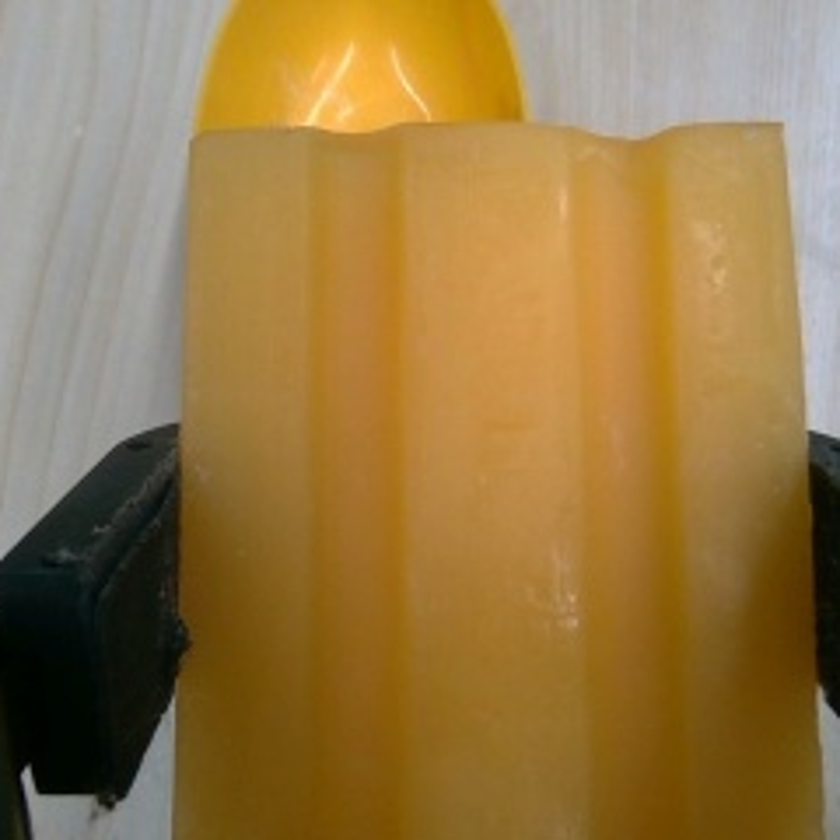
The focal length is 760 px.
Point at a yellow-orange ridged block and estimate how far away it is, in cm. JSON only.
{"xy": [498, 607], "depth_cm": 7.7}
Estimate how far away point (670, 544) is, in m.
0.08
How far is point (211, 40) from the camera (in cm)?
23.9
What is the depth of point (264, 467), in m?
0.08
